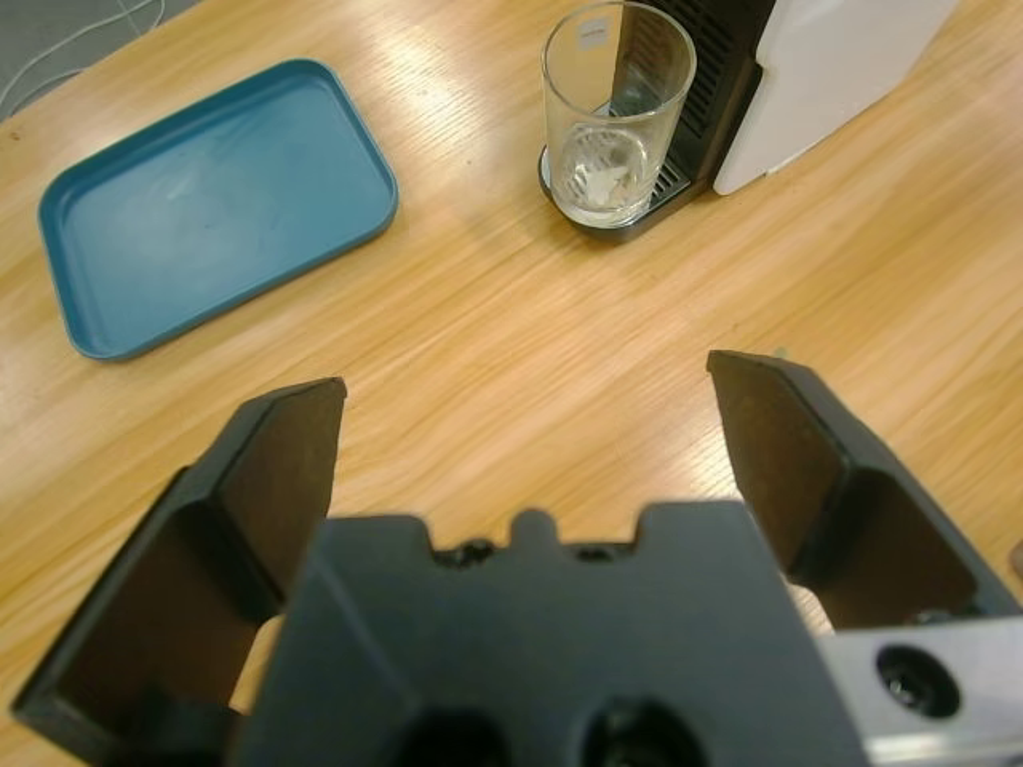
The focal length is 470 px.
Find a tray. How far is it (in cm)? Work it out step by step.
Location: (264, 179)
Edges: (54, 285), (364, 130)
Apparent span = √((364 - 54)² + (285 - 130)²) = 347 px
Physical span ≈ 23.9 cm
Distance from the camera = focal length · physical span / apparent span = 470 · 23.9 / 347 = 32.4 cm
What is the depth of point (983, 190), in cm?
31.8
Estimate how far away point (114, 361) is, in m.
0.310
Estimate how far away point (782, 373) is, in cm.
9.1
